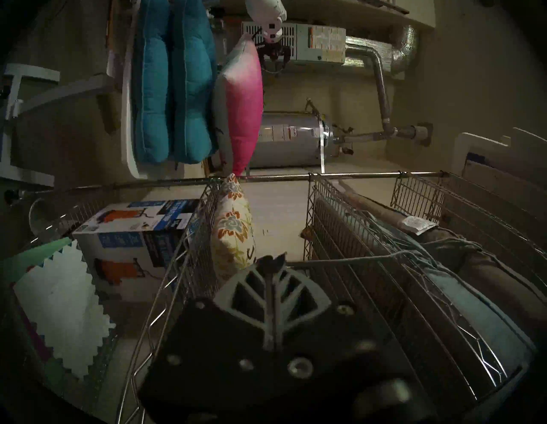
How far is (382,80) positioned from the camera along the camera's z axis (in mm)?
1992

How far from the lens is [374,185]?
208.8 centimetres

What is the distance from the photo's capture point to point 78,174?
3.584 ft

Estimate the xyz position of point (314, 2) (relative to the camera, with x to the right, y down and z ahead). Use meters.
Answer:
(0.411, -1.925, 1.619)

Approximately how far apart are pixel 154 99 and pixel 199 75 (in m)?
0.133

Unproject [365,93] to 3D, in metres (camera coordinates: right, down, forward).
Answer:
(1.266, -1.512, 2.591)

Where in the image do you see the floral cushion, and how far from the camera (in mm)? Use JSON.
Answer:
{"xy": [233, 231], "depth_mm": 466}

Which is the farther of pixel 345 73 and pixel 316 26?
pixel 345 73

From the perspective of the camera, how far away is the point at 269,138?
7.351 feet

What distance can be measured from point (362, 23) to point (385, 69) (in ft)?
1.985

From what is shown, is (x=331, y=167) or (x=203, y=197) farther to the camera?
(x=331, y=167)

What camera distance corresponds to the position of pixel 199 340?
0.061 meters

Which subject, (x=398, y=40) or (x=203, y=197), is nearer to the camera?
(x=203, y=197)

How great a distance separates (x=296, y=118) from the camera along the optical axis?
2.302 metres

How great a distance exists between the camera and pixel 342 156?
284.8cm

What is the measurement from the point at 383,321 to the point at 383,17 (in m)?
2.780

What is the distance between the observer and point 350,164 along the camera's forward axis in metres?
2.720

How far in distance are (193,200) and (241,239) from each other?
27.0 cm
